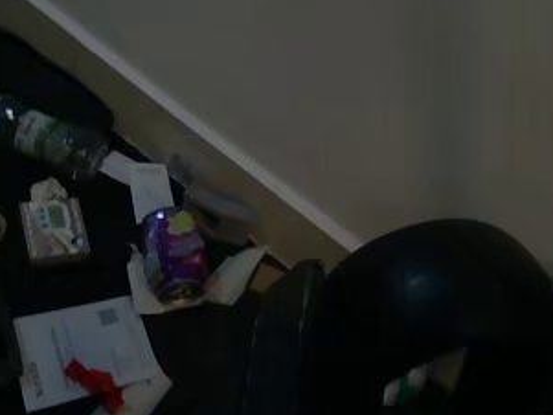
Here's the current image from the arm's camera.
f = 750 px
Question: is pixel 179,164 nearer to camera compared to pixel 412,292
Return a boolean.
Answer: false

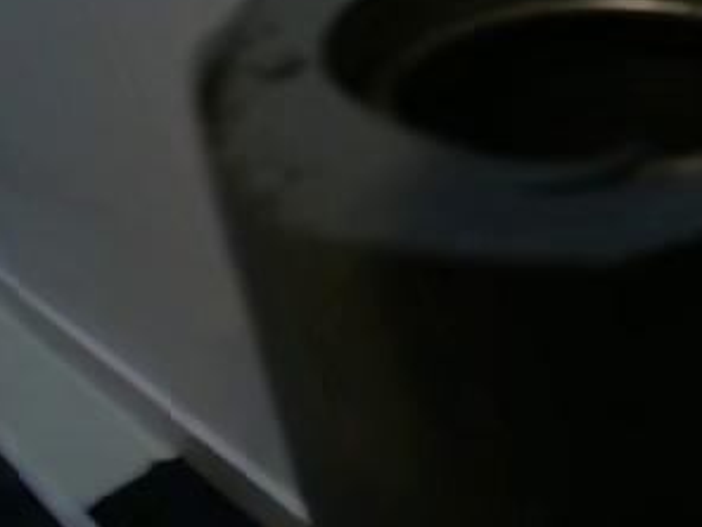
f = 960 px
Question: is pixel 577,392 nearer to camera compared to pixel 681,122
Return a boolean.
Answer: true

